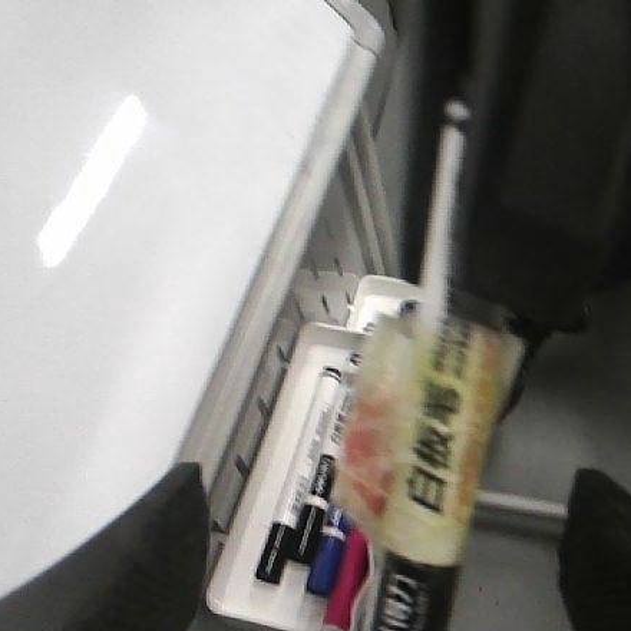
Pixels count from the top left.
What about the marker located at (281, 537), within 70 centimeters of the jaw tips?
Options: No | Yes
Answer:
Yes
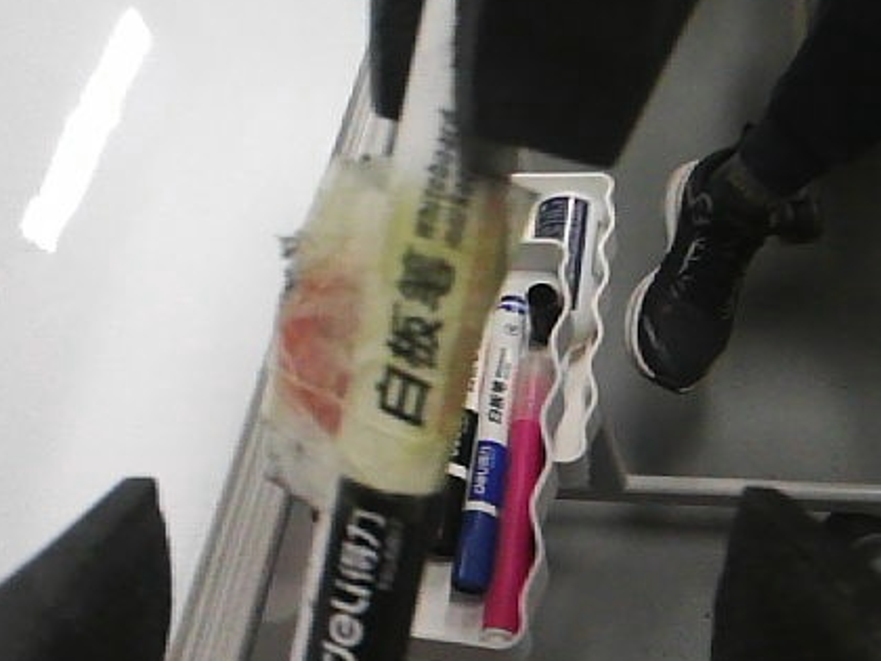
What about the marker located at (475, 557), within 10 centimeters of the jaw tips?
Options: Yes | No
Answer:
No
